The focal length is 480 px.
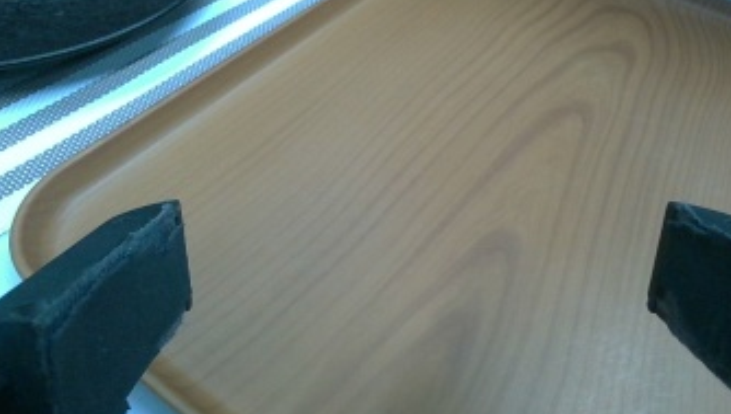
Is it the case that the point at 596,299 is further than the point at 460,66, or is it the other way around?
the point at 460,66

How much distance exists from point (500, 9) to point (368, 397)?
0.239m

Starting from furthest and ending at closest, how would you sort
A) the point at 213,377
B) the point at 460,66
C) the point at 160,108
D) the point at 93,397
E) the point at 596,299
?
the point at 460,66 > the point at 160,108 > the point at 596,299 > the point at 213,377 > the point at 93,397

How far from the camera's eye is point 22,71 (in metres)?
0.213

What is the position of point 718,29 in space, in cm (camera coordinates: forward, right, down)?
(29.3, 22.8, -11.4)

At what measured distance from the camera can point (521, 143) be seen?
212 millimetres

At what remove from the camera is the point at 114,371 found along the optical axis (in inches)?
2.61

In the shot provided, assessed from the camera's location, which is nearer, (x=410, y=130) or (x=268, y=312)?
(x=268, y=312)

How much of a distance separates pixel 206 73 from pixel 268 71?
0.098 feet

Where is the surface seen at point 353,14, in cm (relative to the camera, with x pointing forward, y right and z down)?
(26.2, -0.7, -10.8)

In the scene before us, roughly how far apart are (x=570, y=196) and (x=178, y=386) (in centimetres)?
15.9

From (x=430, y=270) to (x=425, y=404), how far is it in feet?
0.147

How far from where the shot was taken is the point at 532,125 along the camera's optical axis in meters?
0.219

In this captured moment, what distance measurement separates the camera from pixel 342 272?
0.163m

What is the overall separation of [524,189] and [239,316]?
0.121 m

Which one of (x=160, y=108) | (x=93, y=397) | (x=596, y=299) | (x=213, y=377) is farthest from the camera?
(x=160, y=108)

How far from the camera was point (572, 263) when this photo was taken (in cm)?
17.4

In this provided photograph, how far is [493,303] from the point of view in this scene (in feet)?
0.530

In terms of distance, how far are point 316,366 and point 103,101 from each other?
0.151 metres

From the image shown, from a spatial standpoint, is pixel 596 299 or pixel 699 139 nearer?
pixel 596 299

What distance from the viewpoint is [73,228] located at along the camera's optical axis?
16.3 centimetres

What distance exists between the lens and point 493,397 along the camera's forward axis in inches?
5.61

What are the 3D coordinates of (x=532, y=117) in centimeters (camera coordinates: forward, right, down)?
(22.3, 8.0, -4.3)
